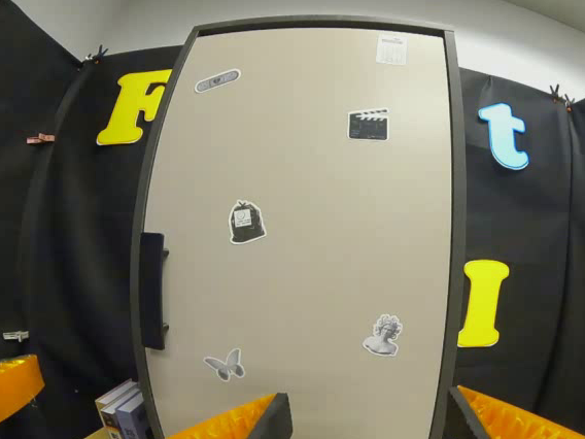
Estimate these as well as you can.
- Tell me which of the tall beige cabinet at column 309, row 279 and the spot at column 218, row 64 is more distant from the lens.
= spot at column 218, row 64
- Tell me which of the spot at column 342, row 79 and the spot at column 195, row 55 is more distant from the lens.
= spot at column 195, row 55
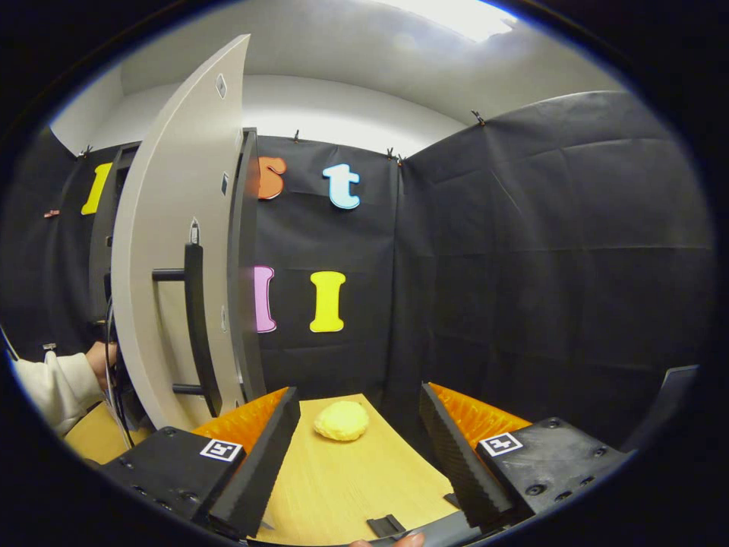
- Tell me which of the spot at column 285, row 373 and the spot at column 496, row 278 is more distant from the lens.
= spot at column 285, row 373
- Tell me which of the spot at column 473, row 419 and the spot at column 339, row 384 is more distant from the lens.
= spot at column 339, row 384
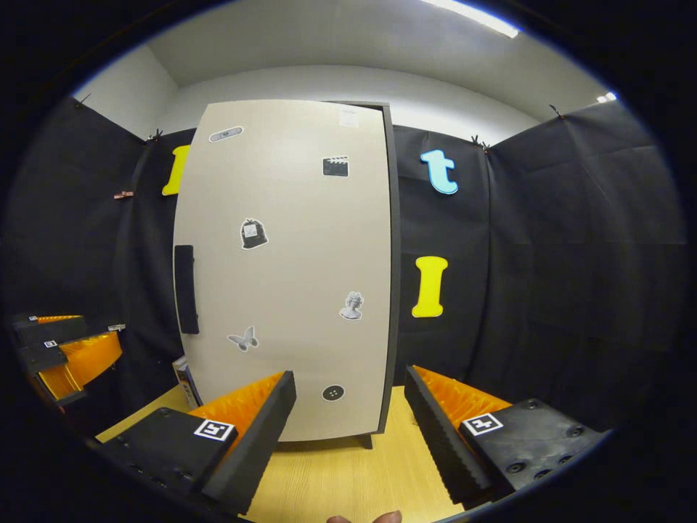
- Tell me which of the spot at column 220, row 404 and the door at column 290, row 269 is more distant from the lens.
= door at column 290, row 269
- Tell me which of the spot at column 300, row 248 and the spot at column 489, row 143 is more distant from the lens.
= spot at column 489, row 143
